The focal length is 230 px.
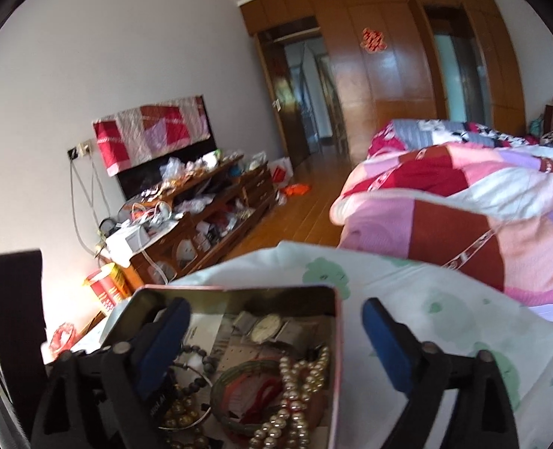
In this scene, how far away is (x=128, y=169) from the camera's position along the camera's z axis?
3.768 feet

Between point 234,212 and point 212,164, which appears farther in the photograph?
point 234,212

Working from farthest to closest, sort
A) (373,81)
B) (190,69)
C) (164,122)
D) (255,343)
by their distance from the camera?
(373,81)
(190,69)
(164,122)
(255,343)

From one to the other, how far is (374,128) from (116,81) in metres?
2.714

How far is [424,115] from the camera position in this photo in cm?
208.1

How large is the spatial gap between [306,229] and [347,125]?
1804mm

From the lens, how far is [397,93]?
2.109m

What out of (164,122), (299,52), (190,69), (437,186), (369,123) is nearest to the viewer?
(437,186)

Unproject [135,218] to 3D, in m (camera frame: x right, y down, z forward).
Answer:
(-0.845, -0.046, 1.195)

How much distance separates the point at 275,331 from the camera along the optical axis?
0.161m

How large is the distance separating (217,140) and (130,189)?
102.9 centimetres

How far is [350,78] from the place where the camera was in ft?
7.478

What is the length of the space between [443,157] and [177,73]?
1991 mm

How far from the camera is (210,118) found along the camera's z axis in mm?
1900

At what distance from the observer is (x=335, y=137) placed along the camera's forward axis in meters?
3.714

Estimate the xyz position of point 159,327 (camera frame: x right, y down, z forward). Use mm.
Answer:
(-47, 41, 77)

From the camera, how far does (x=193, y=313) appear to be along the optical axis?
222 millimetres

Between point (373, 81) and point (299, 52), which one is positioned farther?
point (299, 52)

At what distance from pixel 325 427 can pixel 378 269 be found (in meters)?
0.163

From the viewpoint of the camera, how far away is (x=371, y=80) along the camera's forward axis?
2.174 metres

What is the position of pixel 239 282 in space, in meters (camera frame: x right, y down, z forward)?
(-0.042, 0.066, 0.256)

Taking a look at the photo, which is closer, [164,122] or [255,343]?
[255,343]

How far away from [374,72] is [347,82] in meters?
0.371
